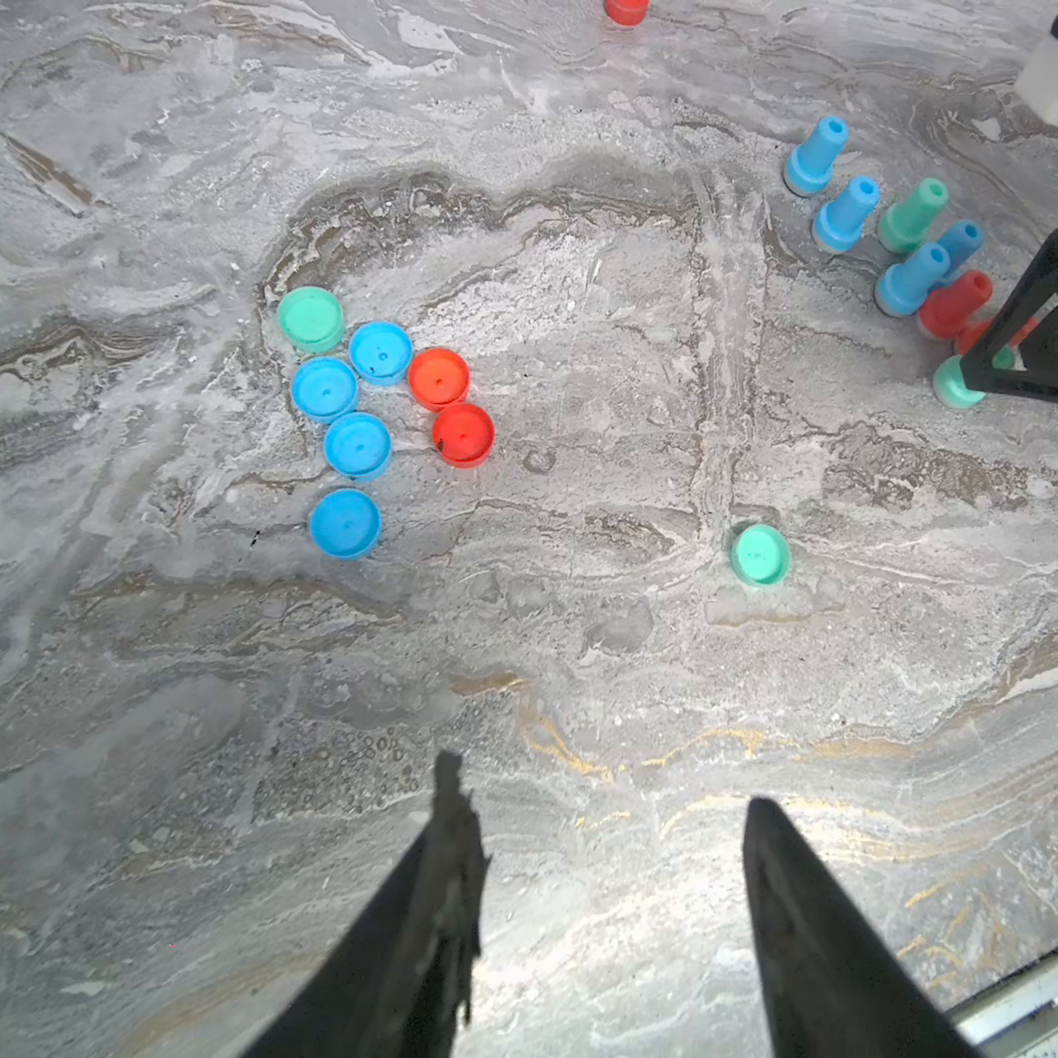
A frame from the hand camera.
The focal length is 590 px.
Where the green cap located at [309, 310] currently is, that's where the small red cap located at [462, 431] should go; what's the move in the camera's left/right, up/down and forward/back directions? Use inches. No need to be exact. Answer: Left: 3 inches / up: 2 inches / forward: 0 inches.
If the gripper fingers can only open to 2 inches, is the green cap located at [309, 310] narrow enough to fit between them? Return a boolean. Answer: True
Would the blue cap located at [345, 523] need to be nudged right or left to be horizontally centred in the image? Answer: Right.
